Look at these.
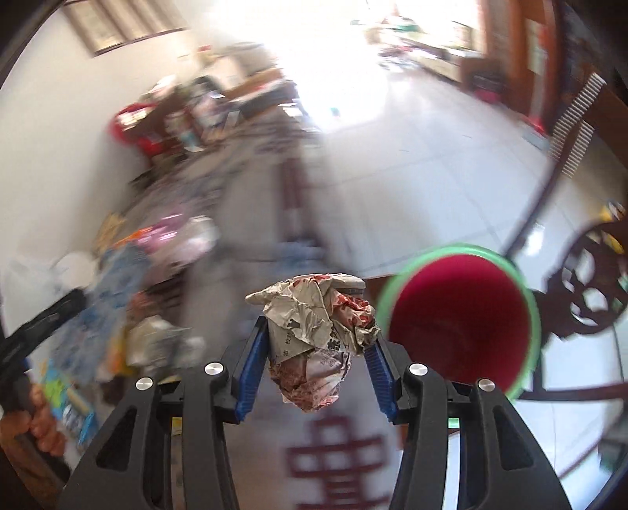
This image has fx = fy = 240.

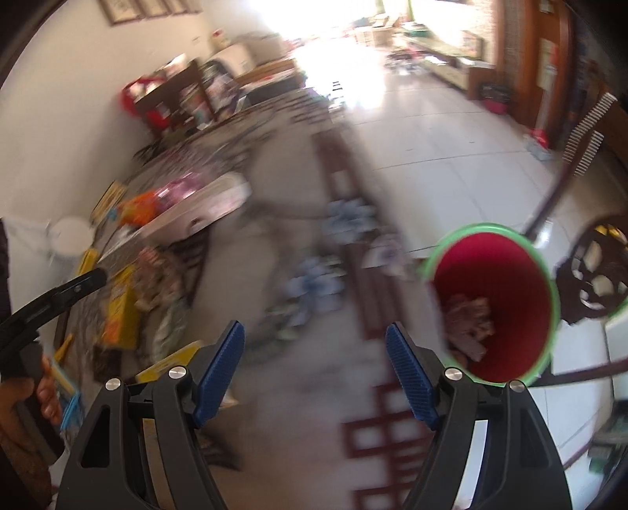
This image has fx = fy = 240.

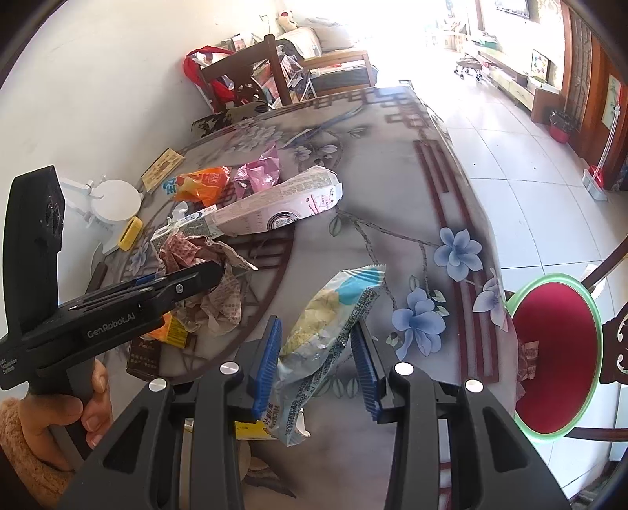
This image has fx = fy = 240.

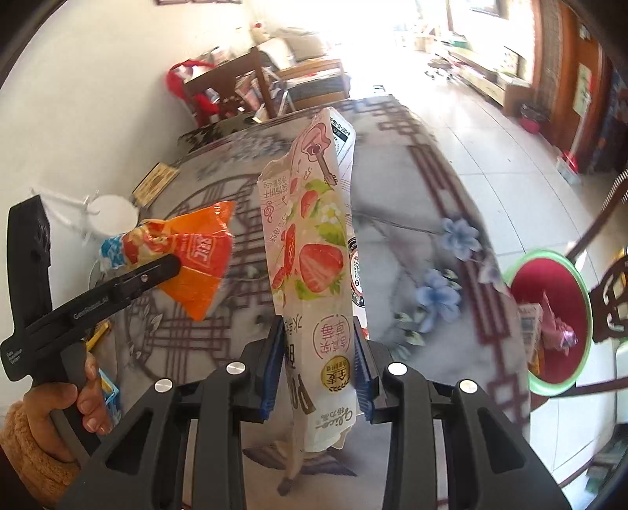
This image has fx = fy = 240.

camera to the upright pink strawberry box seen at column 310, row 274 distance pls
3.9 in
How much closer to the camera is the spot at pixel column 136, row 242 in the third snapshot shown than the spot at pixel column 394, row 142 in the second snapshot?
38.1 in
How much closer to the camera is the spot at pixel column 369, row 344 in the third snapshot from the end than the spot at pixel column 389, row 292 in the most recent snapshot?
2.4 in
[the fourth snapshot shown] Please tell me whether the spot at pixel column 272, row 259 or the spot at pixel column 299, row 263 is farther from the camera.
The spot at pixel column 272, row 259
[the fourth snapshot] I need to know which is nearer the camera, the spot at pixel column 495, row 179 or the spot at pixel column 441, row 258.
The spot at pixel column 441, row 258
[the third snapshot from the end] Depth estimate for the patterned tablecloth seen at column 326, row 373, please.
8.1 in
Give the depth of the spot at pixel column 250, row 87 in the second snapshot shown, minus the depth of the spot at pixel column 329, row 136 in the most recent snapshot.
61.7 in
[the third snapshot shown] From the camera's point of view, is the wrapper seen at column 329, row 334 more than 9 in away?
No
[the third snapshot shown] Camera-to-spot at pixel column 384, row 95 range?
17.1 in
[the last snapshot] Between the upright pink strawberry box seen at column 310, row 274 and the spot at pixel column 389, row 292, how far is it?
7.6 in
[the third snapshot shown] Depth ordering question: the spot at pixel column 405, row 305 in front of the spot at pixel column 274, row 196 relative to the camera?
Yes
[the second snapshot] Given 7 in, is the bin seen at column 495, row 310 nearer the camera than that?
No
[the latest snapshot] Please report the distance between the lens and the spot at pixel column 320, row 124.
4.2 in
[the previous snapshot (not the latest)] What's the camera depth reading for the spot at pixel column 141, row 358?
10.0 in
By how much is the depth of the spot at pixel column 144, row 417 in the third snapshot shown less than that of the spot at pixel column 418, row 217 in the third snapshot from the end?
41.8 in
